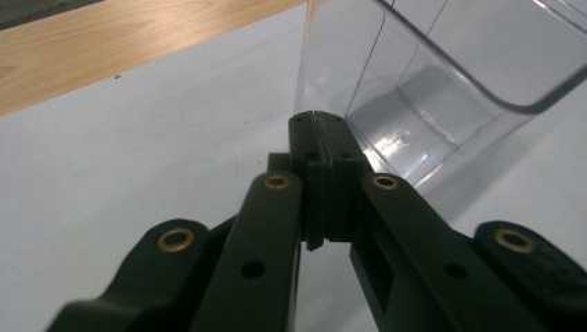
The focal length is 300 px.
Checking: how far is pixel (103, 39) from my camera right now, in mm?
Around 207 millimetres.
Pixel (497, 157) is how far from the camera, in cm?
17.0 centimetres or so.
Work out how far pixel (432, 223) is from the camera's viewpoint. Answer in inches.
Its depth is about 2.6 inches.
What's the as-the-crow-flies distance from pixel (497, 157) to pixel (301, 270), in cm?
Best guess: 12.9 centimetres.
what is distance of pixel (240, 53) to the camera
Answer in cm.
Somewhere near 18.9 centimetres.
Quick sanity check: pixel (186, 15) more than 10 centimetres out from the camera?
yes
